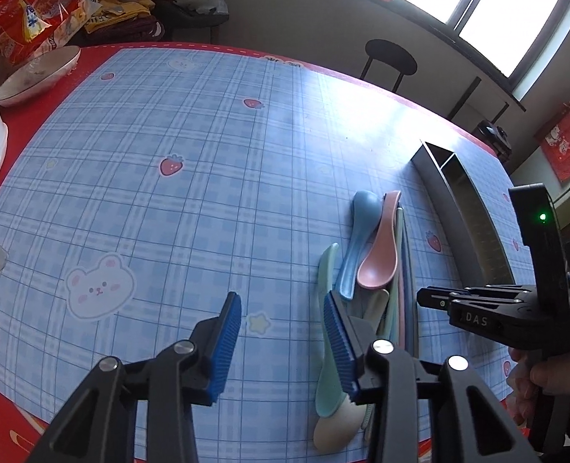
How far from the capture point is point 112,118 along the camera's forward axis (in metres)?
0.259

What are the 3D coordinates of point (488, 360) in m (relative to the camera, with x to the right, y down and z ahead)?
(0.268, 0.168, 0.226)

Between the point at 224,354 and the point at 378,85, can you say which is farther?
the point at 378,85

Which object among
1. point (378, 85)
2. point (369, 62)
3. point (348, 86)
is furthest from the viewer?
point (378, 85)

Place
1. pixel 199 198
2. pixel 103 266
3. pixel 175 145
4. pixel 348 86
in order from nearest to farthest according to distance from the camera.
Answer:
pixel 103 266
pixel 199 198
pixel 175 145
pixel 348 86

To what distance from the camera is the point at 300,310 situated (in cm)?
20.8

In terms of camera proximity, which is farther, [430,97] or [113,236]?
[430,97]

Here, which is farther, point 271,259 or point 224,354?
point 271,259

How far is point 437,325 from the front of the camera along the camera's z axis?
23.4 cm

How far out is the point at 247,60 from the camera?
41.4 cm

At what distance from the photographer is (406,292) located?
24.7 centimetres

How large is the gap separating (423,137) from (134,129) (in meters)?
0.503

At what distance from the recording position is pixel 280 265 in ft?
0.735

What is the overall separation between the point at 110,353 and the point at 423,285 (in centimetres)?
31.1

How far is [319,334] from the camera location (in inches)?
7.92

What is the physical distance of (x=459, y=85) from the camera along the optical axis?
1065 millimetres

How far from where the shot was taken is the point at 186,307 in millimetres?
184

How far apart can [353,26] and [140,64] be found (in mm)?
1023

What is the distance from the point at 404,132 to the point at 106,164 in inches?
18.76

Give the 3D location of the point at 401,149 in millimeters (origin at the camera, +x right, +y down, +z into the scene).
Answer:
(195, -138, 385)

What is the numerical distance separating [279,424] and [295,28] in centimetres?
130.9

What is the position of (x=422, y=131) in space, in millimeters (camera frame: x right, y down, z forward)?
(290, -213, 458)

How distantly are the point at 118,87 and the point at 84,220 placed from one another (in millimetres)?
252
